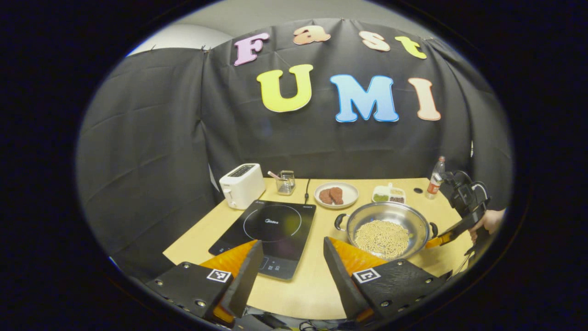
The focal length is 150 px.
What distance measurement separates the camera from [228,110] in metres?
0.86

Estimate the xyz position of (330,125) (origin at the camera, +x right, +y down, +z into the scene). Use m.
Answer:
(0.201, -0.276, 0.764)

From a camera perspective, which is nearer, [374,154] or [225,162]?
[374,154]

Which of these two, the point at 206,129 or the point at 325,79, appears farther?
the point at 206,129

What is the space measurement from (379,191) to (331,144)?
393 mm

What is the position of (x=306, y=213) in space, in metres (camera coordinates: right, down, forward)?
(0.046, 0.186, 0.519)

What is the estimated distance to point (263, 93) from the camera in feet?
2.50

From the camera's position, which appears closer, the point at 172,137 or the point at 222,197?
the point at 172,137

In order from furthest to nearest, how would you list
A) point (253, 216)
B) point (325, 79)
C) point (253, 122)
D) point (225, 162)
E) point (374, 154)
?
point (225, 162) → point (253, 122) → point (374, 154) → point (325, 79) → point (253, 216)

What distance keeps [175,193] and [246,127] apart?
734mm

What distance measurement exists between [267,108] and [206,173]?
708 mm

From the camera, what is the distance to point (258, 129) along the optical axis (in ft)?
2.86

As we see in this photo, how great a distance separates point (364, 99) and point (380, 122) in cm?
17.1

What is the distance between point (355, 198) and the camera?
595 mm

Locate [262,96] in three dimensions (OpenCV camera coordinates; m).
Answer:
(-0.187, -0.493, 0.771)

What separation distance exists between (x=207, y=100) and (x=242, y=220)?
1.01 meters

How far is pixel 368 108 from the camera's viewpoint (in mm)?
665

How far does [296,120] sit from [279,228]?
64.4 centimetres

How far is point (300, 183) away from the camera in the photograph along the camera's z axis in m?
0.87

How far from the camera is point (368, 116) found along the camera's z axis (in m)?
0.69

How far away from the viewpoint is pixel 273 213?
0.54 meters

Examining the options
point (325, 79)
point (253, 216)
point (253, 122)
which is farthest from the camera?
point (253, 122)

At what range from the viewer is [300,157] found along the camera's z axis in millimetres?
885
